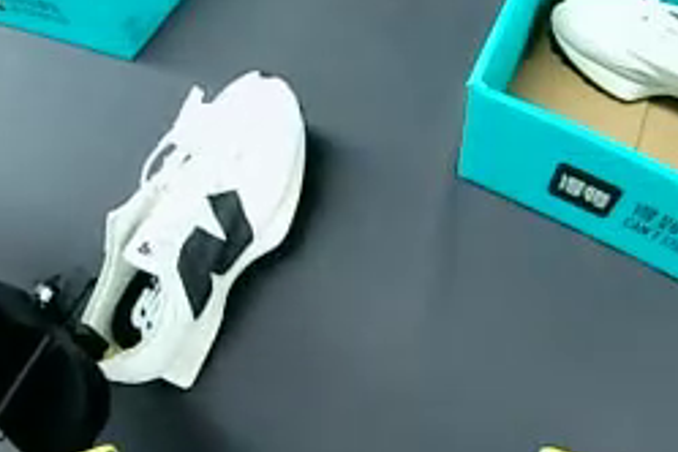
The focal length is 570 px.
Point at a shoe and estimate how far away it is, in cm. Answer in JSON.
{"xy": [635, 44], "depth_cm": 45.8}
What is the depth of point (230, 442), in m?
0.471
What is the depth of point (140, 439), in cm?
48.2
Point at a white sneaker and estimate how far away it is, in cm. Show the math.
Pixel: (213, 205)
Endpoints: (136, 192), (249, 264)
Apparent size = sqrt((249 - 136)**2 + (264 - 192)**2) = 134 px
Real size ~ 11.0 cm
Depth = focal length * real size / apparent size = 570 * 11.0 / 134 = 46.8 cm
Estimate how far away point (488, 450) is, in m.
0.438
